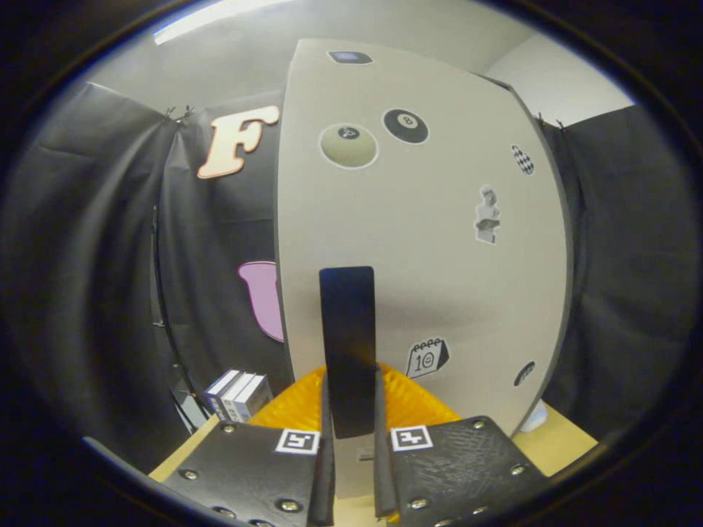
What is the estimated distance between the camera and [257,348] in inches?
26.37

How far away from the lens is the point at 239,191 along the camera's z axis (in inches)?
26.37

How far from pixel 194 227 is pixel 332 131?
28.38 inches

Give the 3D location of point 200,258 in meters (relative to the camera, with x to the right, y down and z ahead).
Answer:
(-0.486, -0.023, 0.665)

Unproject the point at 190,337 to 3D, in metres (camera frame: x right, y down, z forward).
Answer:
(-0.548, 0.282, 0.646)

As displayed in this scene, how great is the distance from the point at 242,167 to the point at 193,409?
3.468ft

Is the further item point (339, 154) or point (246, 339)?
point (246, 339)

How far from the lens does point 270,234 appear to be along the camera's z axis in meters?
0.672

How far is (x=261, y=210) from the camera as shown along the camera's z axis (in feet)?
2.205

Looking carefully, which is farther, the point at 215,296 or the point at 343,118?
the point at 215,296

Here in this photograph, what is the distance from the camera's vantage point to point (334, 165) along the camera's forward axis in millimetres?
152

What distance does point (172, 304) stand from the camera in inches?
25.01

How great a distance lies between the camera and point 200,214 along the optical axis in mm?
666

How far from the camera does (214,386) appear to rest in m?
0.450

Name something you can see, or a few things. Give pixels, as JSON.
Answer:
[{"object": "black vertical handle", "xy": [348, 344]}, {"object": "tabletop", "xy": [558, 438]}, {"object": "cabinet door", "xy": [422, 242]}]

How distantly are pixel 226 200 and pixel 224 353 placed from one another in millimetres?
570

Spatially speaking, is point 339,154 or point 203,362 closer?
point 339,154

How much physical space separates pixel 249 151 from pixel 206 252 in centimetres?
40.4
